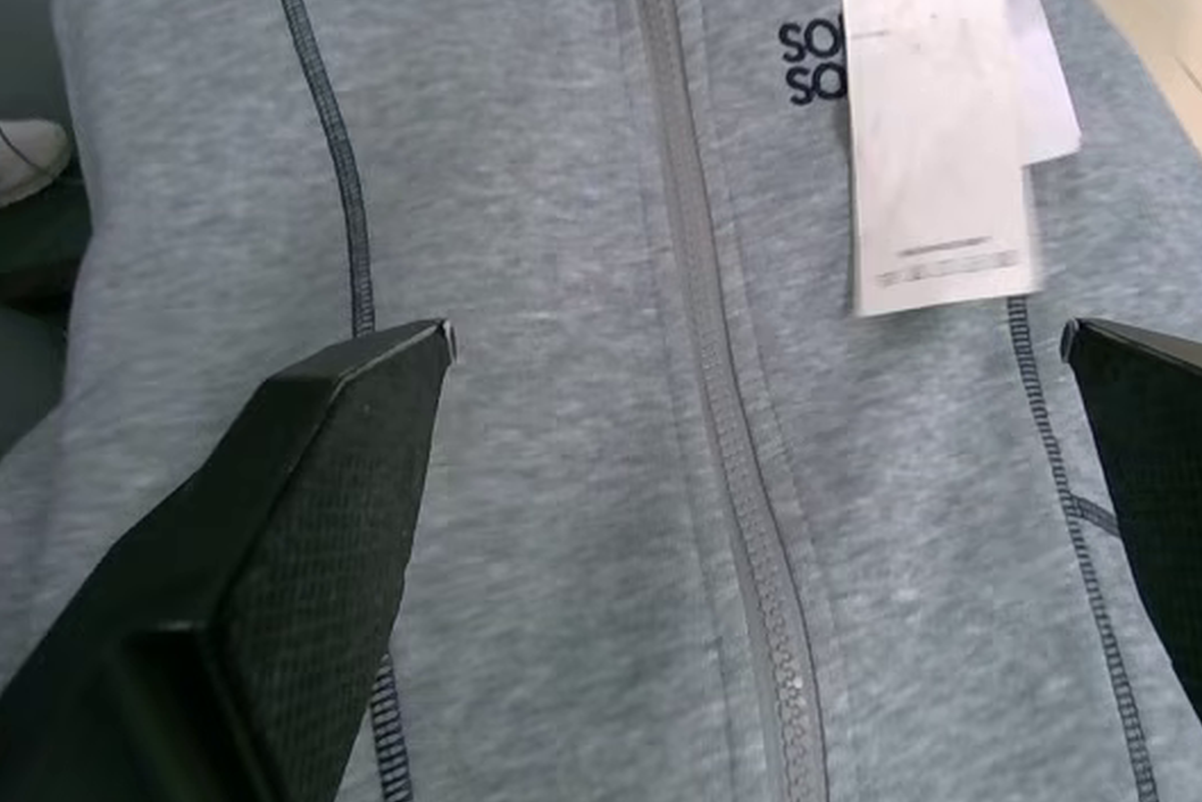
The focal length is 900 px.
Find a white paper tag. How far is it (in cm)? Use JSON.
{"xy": [941, 187], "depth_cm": 24.9}
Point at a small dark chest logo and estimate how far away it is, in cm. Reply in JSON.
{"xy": [816, 57], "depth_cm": 27.0}
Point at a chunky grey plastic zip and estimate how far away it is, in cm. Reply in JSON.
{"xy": [771, 596], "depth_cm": 19.0}
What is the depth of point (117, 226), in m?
0.22
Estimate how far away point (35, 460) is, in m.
0.21
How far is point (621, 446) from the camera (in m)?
0.20
